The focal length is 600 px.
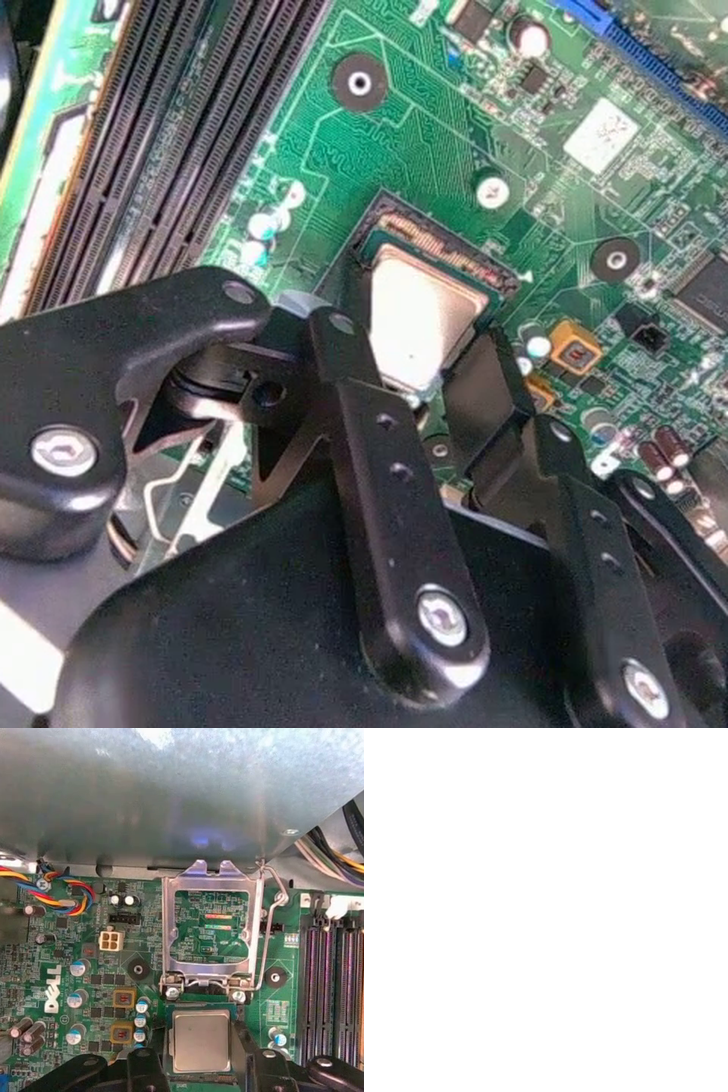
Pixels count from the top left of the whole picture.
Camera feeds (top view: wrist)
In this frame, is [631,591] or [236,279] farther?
[236,279]

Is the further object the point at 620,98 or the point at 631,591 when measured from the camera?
the point at 620,98

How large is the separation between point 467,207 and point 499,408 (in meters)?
0.049

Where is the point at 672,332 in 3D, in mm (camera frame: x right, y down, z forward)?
(82, -8, 158)

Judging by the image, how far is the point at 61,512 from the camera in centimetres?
6.1

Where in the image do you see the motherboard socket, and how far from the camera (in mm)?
(422,236), 144 mm

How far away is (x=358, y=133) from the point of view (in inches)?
5.26

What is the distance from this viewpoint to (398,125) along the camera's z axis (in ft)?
0.434

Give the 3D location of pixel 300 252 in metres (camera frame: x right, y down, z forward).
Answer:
(-0.016, -0.028, 0.150)

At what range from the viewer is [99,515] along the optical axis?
0.210ft

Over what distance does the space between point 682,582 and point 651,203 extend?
0.085 m

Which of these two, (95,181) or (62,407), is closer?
(62,407)

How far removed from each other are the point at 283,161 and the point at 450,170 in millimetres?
38

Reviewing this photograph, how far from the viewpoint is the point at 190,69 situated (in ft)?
0.413

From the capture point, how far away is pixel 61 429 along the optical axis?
0.067m

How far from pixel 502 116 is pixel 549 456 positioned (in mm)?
74

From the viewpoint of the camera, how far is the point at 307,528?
73mm

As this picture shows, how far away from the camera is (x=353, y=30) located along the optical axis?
0.122 meters
